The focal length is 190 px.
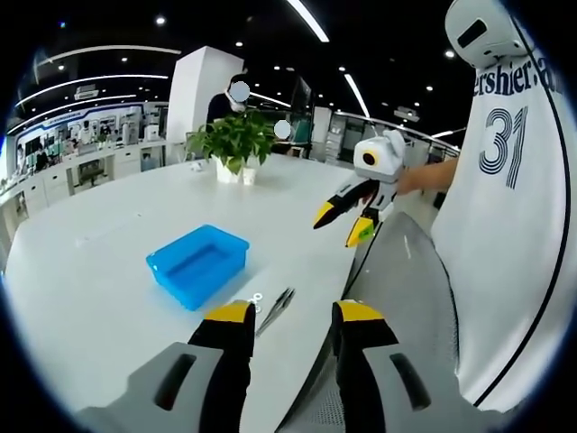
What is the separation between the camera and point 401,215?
0.394 meters

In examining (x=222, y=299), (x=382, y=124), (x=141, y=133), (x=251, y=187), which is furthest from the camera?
(x=382, y=124)

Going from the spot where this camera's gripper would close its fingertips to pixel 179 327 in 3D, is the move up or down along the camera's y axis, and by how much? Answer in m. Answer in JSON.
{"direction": "down", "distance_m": 0.101}

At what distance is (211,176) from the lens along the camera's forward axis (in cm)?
89.7

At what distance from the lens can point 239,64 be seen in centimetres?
281.3

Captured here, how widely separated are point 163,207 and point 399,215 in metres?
0.694

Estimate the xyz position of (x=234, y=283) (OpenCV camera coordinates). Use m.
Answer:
(-0.103, 0.118, 0.317)

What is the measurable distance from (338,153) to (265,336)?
20.096ft

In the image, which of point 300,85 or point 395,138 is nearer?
point 395,138

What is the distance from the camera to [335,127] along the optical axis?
5437 mm

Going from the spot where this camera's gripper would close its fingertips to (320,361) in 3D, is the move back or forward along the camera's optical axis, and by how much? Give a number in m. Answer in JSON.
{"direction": "forward", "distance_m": 0.098}

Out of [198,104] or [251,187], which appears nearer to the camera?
[251,187]

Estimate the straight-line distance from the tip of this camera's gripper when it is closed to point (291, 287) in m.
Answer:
0.229

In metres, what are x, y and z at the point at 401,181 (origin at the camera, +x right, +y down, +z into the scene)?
(0.204, -0.067, 0.310)

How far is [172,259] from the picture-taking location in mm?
305

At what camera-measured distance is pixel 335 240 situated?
510mm

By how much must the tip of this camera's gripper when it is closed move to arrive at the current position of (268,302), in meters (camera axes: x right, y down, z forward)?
(-0.043, 0.082, 0.177)

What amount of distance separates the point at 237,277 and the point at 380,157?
319 mm

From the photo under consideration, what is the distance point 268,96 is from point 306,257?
18.639ft

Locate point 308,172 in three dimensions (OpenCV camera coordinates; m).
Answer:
(0.113, -0.306, 1.263)

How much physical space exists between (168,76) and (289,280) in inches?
215.06

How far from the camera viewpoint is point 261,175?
1.021m

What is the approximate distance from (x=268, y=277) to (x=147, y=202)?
535 millimetres

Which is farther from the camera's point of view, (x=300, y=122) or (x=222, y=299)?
(x=300, y=122)

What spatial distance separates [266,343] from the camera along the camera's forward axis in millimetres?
222

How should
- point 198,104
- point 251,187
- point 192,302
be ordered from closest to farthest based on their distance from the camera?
point 192,302
point 251,187
point 198,104

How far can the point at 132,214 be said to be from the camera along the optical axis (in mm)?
449
